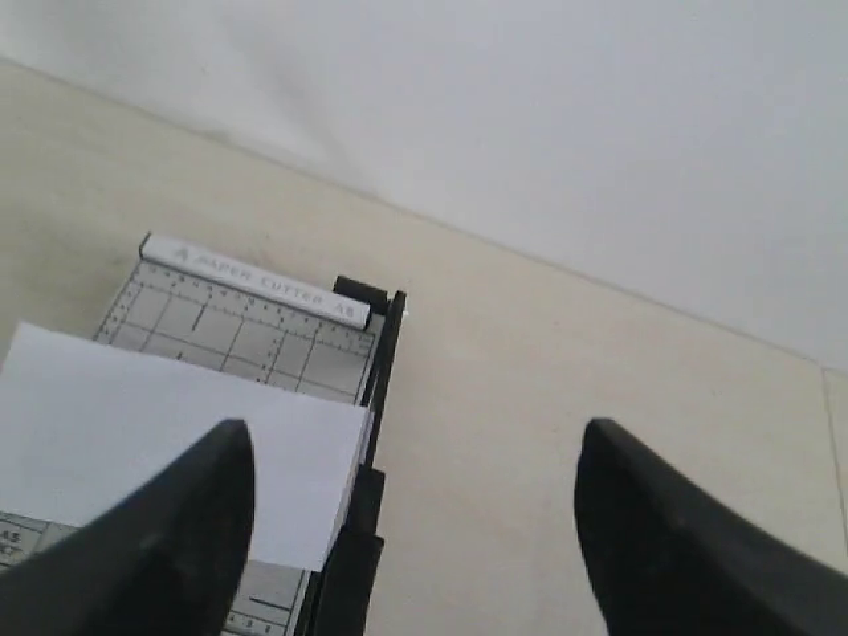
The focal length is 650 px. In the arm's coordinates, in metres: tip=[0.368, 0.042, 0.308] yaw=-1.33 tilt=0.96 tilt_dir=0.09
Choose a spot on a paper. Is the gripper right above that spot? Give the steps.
Paper: pixel (98, 416)
Going straight down, the gripper lands at: (321, 605)
Error right in the picture ~ -0.129 m
Error up in the picture ~ 0.114 m
Picture right, in the arm's axes = (cos(yaw), sin(yaw)) = (cos(-1.33), sin(-1.33)) = (0.238, -0.971)
Picture up, in the arm's axes = (-sin(yaw), cos(yaw)) = (0.971, 0.238)
Move = error right * picture right + error up * picture up = -0.129 * (0.238, -0.971) + 0.114 * (0.971, 0.238) = (0.080, 0.152) m
Target = tip + move = (0.368, 0.042) + (0.080, 0.152) = (0.448, 0.194) m
Distance to move = sqrt(0.080**2 + 0.152**2) = 0.172 m
Lined up (within 0.02 m)? 0.172 >= 0.02, so no
